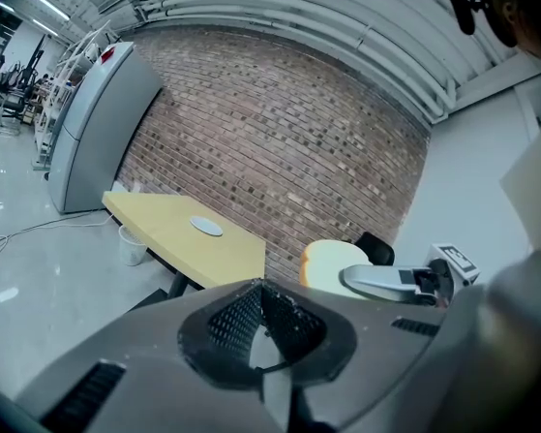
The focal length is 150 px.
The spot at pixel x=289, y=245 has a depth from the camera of 1165 mm.
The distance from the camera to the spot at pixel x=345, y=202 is 1126 mm.
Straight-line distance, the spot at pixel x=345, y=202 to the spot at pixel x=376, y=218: 358 mm.
